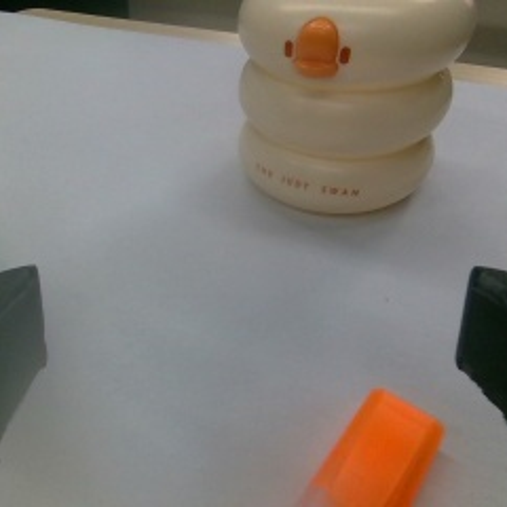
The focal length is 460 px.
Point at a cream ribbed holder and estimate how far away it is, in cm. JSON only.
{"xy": [345, 77], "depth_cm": 17.9}
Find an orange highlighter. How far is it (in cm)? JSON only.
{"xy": [374, 467], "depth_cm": 12.7}
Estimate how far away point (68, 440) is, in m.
0.152
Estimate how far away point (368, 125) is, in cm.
19.4
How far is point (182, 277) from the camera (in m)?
0.207
